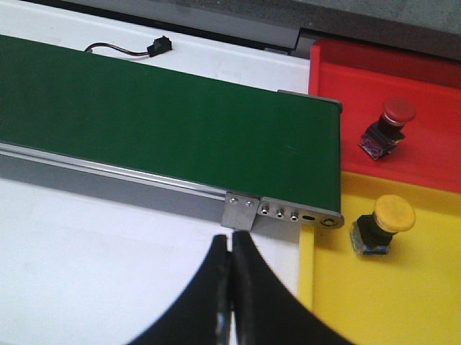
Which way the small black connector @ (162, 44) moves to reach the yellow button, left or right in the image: right.
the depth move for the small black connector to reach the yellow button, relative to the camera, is closer
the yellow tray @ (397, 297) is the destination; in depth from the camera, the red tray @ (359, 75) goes closer
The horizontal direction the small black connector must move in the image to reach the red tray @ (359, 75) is right.
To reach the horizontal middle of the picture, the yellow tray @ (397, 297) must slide left.
